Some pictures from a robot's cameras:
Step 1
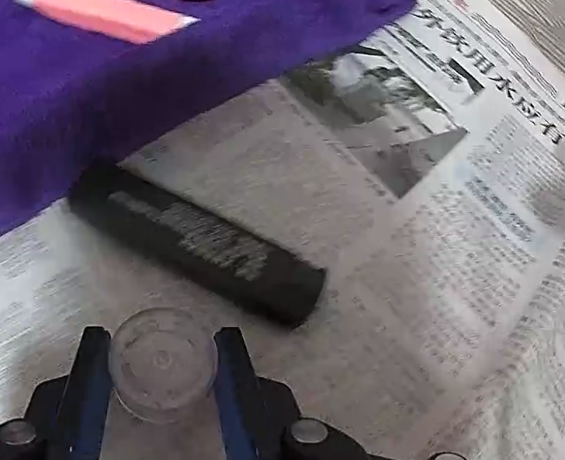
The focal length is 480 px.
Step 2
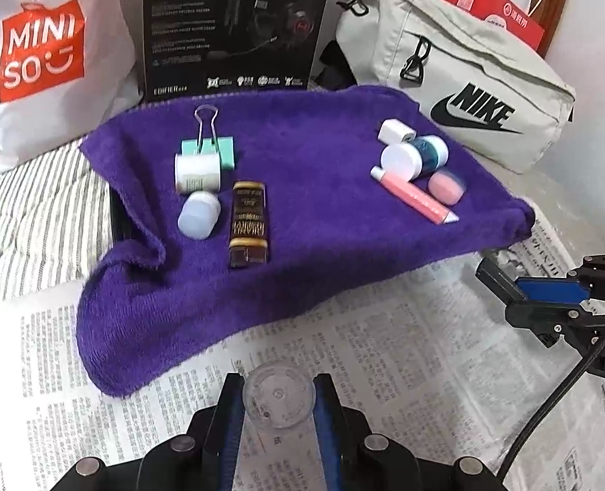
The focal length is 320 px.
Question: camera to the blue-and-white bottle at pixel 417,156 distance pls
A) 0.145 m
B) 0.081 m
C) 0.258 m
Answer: C

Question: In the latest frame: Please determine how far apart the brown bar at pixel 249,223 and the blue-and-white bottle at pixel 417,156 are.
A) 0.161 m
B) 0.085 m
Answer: A

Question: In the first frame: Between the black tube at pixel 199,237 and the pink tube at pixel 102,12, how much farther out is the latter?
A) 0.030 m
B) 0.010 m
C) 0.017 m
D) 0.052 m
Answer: A

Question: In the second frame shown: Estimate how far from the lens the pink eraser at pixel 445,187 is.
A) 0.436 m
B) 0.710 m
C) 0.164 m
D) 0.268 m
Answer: D

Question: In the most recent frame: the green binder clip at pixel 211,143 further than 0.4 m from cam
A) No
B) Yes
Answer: A

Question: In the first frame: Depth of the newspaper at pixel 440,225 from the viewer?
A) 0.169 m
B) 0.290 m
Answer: A

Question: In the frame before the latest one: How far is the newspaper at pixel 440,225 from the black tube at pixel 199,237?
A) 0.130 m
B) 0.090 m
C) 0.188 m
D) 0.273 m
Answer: B

